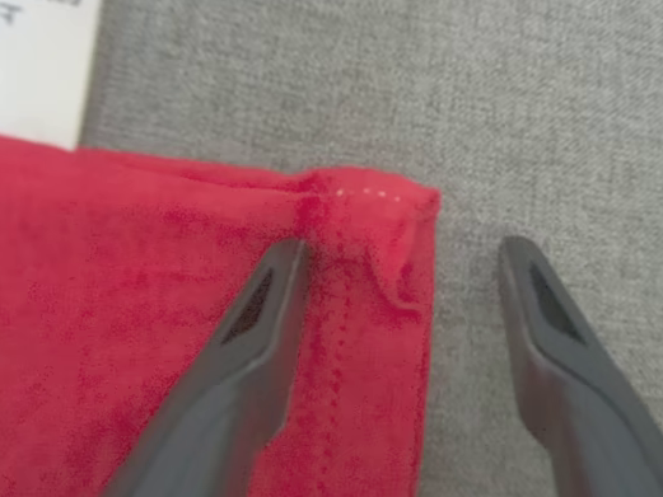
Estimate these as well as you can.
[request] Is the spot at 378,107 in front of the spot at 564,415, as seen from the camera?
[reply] Nope
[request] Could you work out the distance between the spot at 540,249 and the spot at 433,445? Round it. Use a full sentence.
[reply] A string stretched from the spot at 540,249 to the spot at 433,445 would measure 4 centimeters.
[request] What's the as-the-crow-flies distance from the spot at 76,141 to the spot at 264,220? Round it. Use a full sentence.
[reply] The straight-line distance between the spot at 76,141 and the spot at 264,220 is 3 centimeters.
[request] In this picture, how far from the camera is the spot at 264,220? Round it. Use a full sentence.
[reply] By my estimate, the spot at 264,220 is 10 centimeters from the camera.
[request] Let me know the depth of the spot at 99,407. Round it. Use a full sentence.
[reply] The distance from the camera to the spot at 99,407 comes out to 10 centimeters.
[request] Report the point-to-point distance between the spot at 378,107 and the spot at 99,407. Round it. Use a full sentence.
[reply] The straight-line distance between the spot at 378,107 and the spot at 99,407 is 6 centimeters.
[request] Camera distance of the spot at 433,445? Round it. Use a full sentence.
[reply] The spot at 433,445 appears at a camera distance of 10 centimeters.
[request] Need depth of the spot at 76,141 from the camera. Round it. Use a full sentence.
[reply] The distance between the lens and the spot at 76,141 is 10 centimeters.
